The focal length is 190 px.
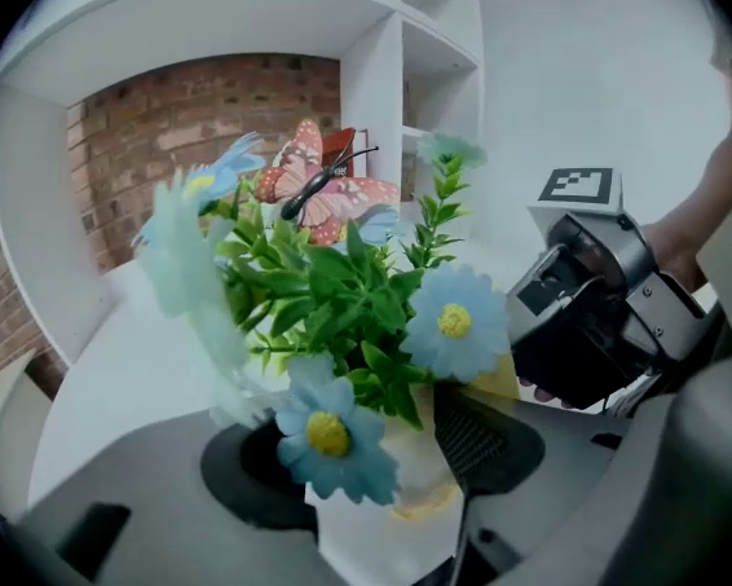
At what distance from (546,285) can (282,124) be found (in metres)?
0.648

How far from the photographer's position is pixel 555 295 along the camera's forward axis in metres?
0.083

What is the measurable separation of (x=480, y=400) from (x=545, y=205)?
0.436ft

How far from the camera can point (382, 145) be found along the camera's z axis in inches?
13.03

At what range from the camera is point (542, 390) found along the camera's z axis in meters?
0.108

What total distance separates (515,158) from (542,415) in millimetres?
619

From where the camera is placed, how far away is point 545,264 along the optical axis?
93 mm

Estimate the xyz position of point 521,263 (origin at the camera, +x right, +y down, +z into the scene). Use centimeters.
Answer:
(39.7, -7.6, 41.3)

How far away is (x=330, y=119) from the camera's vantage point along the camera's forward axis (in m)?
0.462

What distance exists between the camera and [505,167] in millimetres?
403

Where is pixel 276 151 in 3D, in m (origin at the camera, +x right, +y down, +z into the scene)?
(-0.249, -0.384, 0.442)

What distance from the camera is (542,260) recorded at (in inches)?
3.70

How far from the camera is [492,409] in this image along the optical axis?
5.3 centimetres

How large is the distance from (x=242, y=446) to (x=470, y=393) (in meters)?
0.083

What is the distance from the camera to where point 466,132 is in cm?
40.3

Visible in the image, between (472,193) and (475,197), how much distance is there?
14 mm

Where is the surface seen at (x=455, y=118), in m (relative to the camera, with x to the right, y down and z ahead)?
(0.246, -0.493, 0.406)
